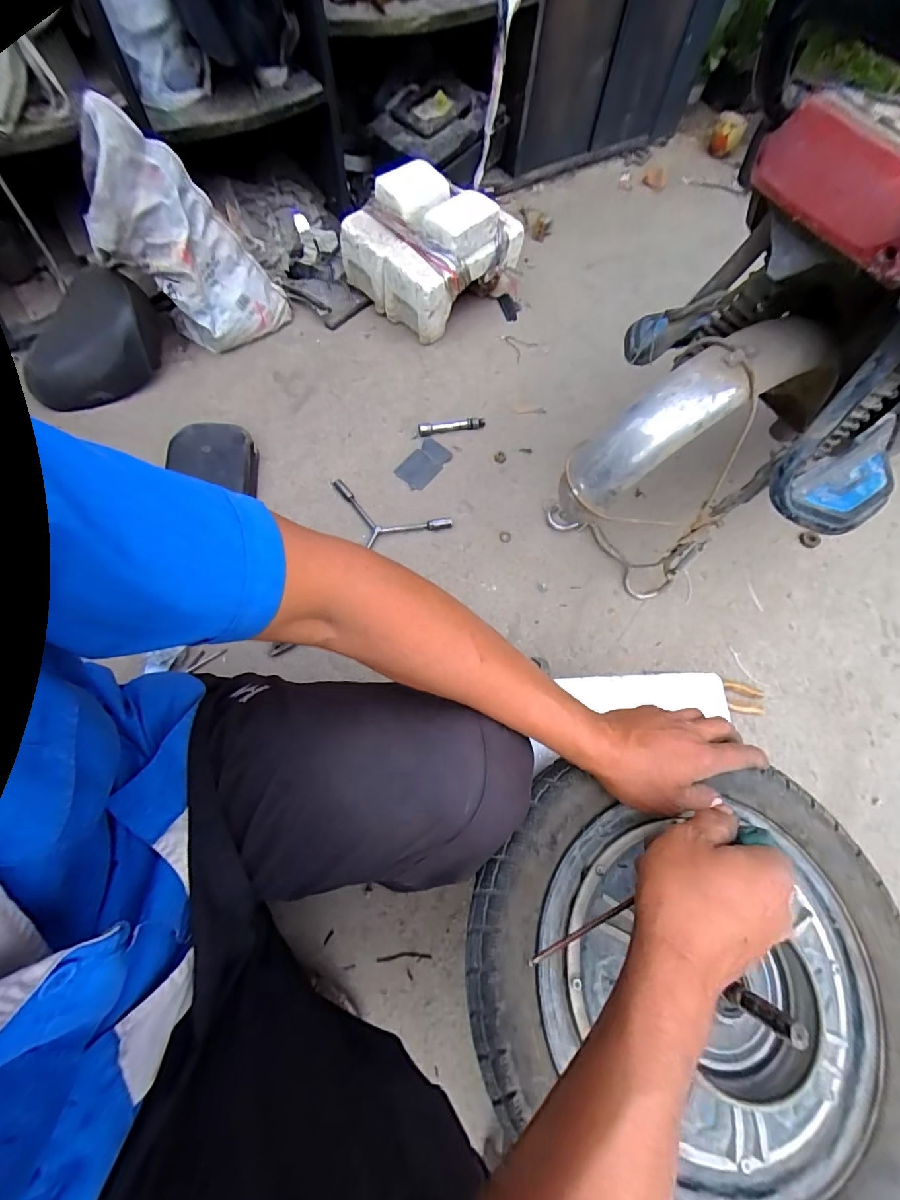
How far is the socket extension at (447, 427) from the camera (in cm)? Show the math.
Endpoints: (417, 431), (485, 423)
Actual size: about 15.1 cm
Size in the image = sqrt((485 - 417)^2 + (431 - 423)^2) = 68 px
Focal length: about 450 px
Depth = focal length * actual size / size in the image = 450 * 15.1 / 68 = 99.9 cm
